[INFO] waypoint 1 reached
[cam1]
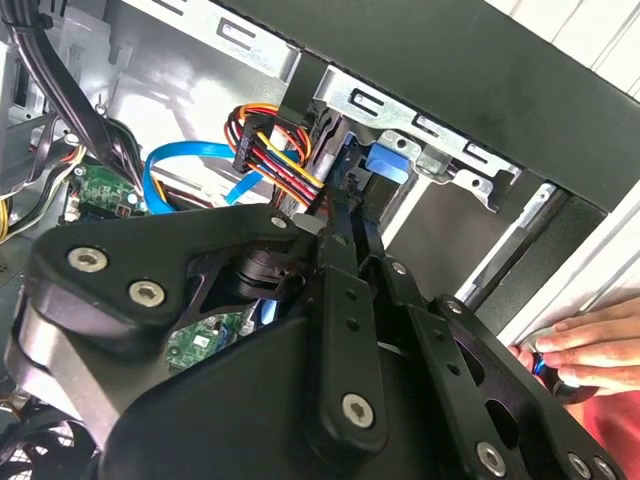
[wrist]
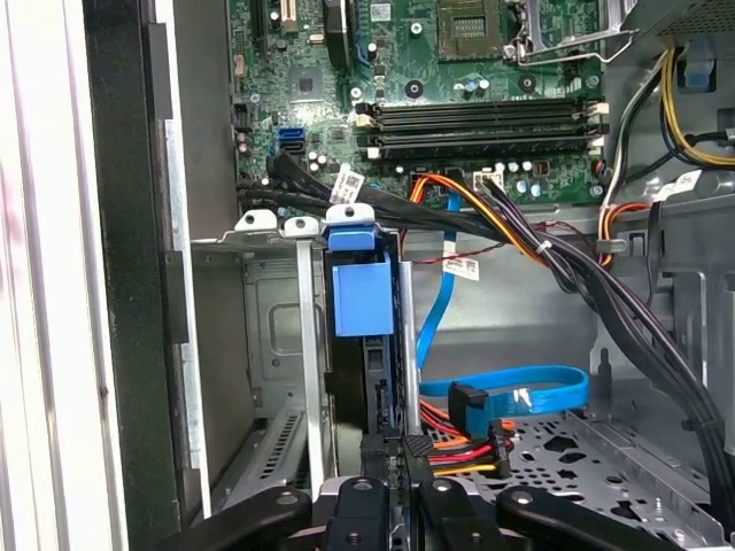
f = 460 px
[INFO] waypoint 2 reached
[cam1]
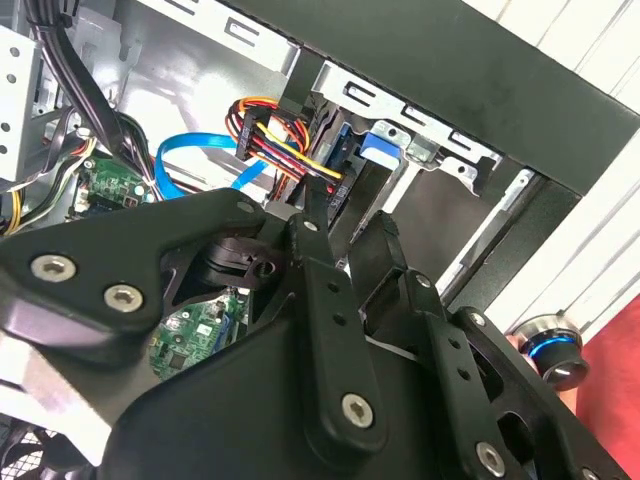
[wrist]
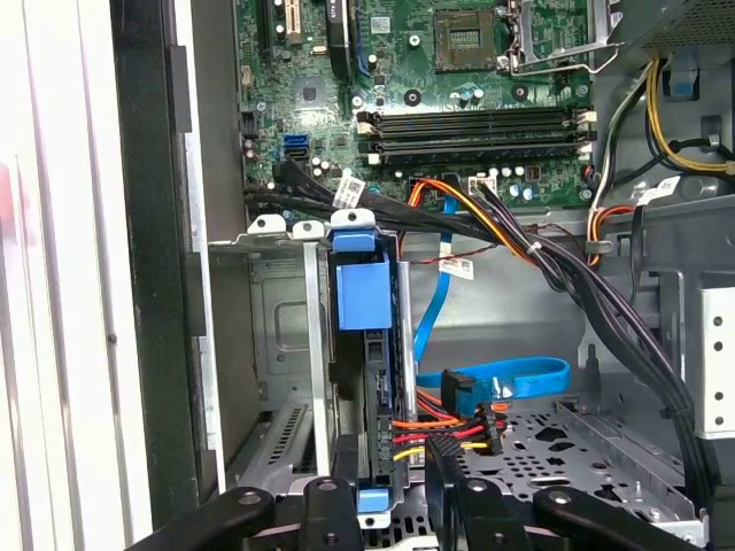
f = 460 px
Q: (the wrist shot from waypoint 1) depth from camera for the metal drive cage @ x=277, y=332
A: 32.3 centimetres
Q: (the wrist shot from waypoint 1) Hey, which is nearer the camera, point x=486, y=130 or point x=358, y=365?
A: point x=358, y=365
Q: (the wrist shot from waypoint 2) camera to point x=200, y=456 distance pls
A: 17.3 centimetres
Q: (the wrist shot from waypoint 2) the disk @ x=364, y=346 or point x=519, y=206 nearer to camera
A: the disk @ x=364, y=346
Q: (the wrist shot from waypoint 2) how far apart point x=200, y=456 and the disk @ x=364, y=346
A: 7.6 centimetres
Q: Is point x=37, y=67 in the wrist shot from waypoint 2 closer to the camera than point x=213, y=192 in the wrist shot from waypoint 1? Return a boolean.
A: false
